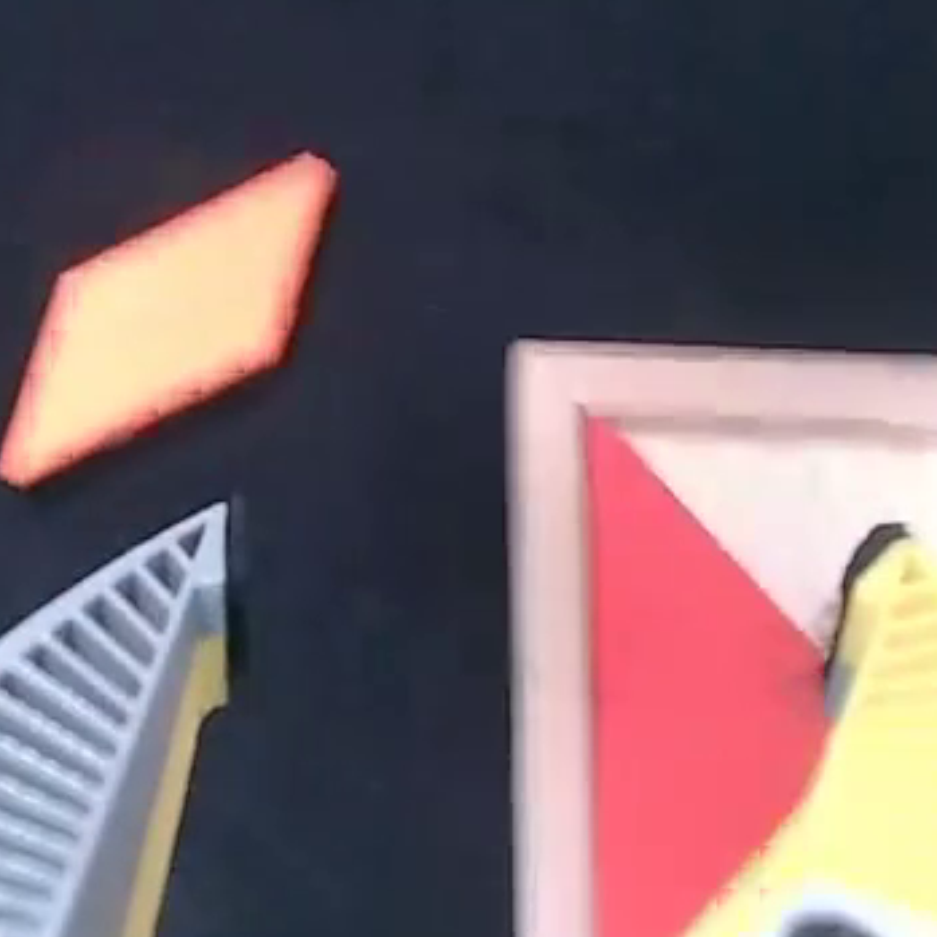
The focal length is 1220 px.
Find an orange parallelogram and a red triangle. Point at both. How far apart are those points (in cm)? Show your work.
Orange parallelogram: pixel (178, 312), depth ~ 21.0 cm
Red triangle: pixel (710, 707), depth ~ 20.4 cm
Difference across the image ~ 11.1 cm
Depth difference = 21.0 - 20.4 = 0.6 cm
Straight-line distance = sqrt(difference across the image**2 + depth difference**2) = sqrt(11.1**2 + 0.6**2) = 11.1 cm
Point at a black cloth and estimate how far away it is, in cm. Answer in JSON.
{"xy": [710, 36], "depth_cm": 23.0}
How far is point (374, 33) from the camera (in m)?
0.224
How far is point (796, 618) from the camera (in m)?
0.210
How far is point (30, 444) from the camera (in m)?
0.204
